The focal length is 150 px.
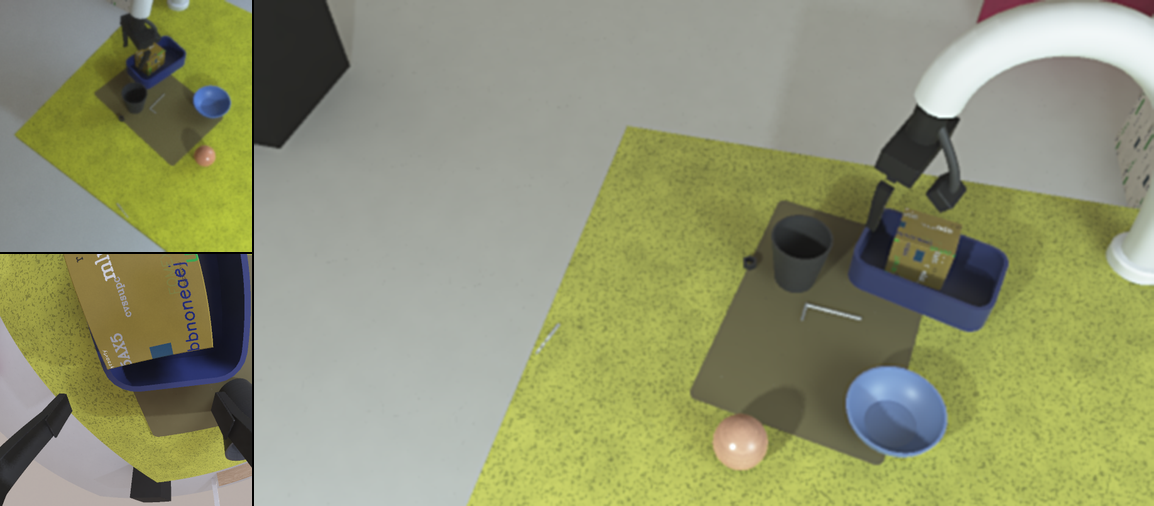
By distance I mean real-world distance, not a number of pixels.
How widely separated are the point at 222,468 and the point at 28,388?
182.4 centimetres

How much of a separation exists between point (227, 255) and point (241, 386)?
0.150m

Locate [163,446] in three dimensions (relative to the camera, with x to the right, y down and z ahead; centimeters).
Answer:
(7.4, 13.9, 27.9)

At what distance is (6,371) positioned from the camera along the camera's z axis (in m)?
1.398

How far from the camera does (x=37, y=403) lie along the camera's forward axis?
157.8 cm

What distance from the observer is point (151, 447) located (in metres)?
0.287

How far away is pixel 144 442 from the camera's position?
0.910ft

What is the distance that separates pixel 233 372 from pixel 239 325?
44 mm

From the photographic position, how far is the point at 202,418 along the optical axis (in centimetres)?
21.3

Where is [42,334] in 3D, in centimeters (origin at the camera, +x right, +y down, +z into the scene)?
(-11.9, -6.3, 18.1)

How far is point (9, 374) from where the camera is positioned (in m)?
1.408

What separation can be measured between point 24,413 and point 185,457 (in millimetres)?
2266

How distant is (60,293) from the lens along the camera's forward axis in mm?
146

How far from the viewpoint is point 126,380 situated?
14.2 centimetres

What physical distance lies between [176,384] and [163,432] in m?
0.153

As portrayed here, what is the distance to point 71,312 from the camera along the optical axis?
15.8cm

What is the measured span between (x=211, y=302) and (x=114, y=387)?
0.539 feet

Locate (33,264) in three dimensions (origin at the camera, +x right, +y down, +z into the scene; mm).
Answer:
(-127, -147, 125)
